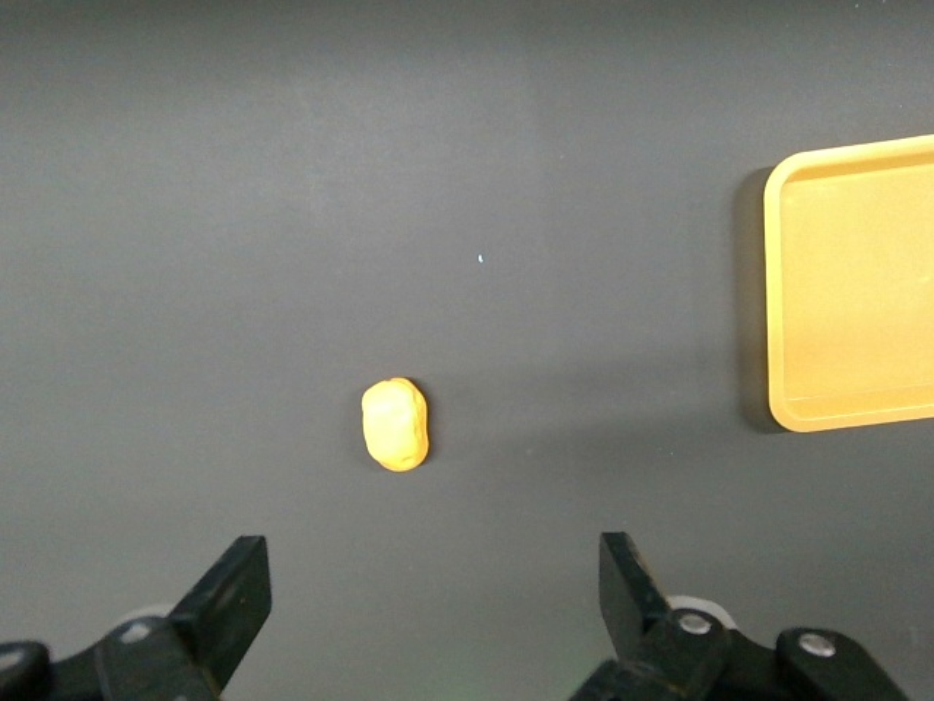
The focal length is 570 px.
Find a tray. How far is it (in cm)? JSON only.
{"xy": [851, 208], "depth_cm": 52.8}
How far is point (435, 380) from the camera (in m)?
0.57
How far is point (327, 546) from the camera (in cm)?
61.0
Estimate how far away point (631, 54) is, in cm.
50.7
